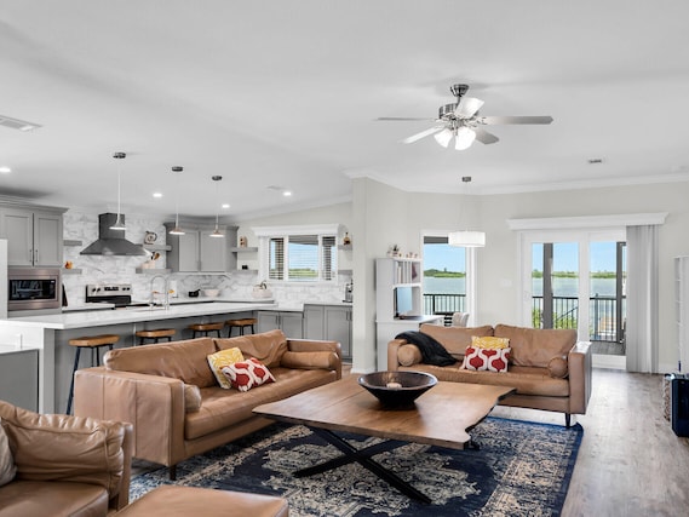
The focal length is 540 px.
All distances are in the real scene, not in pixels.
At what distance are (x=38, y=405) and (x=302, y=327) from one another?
4.28m

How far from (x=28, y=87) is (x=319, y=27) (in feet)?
7.46

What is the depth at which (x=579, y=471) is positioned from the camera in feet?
12.0

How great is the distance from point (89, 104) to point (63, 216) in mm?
4232

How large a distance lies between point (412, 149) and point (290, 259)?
4.15m

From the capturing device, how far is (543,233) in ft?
26.2

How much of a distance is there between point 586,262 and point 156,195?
6252mm

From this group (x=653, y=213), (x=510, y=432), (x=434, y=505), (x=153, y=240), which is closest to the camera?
(x=434, y=505)

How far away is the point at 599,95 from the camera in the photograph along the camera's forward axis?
13.1ft

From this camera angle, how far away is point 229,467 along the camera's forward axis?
3.67 meters

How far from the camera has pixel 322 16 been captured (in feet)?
9.28

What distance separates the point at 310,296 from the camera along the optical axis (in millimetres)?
9224

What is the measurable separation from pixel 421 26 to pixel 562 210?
5621mm

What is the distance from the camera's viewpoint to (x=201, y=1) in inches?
106

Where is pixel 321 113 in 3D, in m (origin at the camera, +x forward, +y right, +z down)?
(4.51, -0.19, -1.21)

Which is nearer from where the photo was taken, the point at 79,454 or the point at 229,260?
the point at 79,454

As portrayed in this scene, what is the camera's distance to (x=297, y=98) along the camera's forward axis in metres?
4.14

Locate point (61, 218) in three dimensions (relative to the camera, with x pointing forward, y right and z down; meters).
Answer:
(7.44, -3.87, -0.55)

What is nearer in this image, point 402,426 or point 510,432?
point 402,426

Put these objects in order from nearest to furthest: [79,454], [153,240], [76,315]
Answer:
[79,454]
[76,315]
[153,240]

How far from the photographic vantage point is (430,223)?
822 cm

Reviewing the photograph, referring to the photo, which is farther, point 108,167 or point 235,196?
point 235,196

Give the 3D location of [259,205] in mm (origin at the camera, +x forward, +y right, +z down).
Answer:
(9199, -1433, -901)
